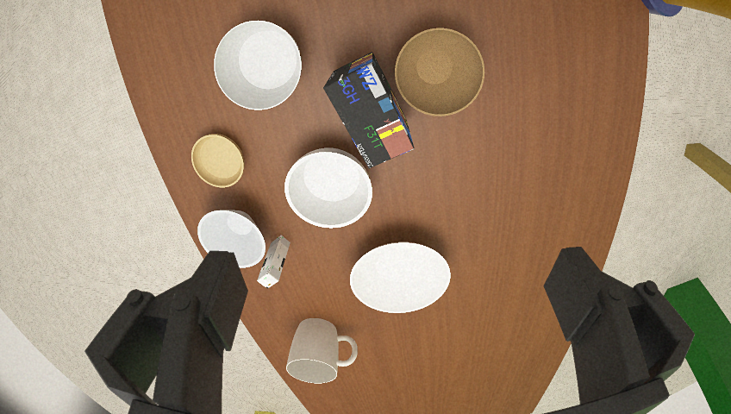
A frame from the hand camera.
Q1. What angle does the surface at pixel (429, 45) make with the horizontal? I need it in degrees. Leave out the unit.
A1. 45

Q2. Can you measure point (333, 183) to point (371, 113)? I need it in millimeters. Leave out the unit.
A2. 152

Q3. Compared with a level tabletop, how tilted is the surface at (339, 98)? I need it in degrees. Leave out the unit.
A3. 0

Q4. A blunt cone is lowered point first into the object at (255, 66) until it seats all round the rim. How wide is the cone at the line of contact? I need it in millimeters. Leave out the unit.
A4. 94

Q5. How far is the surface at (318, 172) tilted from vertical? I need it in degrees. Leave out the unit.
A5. 90

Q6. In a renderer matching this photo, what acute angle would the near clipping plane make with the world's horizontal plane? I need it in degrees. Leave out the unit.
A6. 33

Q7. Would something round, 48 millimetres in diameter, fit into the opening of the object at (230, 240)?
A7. Yes.

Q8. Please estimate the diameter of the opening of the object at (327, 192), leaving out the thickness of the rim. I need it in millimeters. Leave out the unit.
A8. 95

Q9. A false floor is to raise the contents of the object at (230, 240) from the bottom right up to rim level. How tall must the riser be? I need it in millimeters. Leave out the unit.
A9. 39

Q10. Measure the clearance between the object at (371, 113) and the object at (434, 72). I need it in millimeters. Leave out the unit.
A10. 8

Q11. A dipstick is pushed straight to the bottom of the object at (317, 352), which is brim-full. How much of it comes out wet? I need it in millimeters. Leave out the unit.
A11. 91

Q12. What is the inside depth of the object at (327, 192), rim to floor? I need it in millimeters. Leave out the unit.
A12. 37

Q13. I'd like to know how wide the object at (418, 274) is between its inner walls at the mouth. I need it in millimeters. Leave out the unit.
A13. 138

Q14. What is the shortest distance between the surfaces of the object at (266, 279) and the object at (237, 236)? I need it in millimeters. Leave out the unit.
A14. 6

